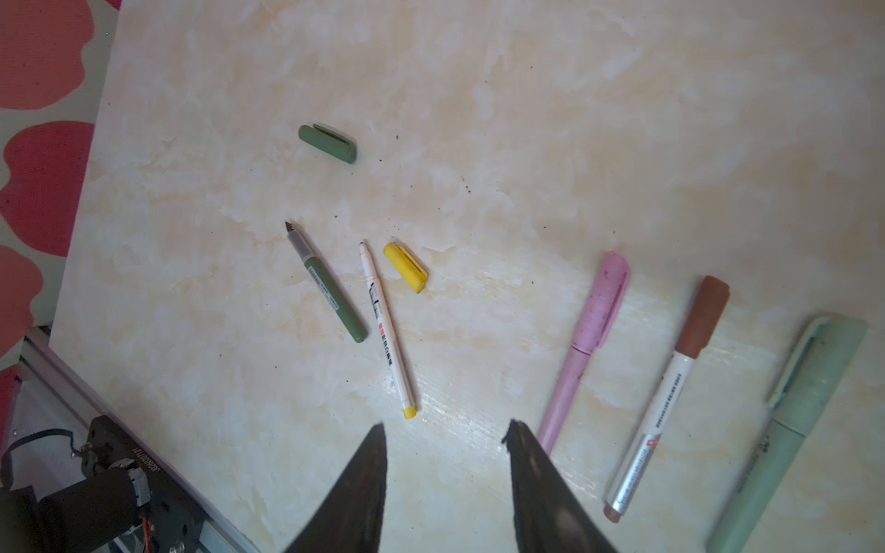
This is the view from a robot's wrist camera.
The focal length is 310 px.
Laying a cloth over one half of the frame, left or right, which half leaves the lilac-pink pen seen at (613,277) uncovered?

Left.

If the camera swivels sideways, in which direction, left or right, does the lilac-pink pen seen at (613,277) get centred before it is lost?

Right.

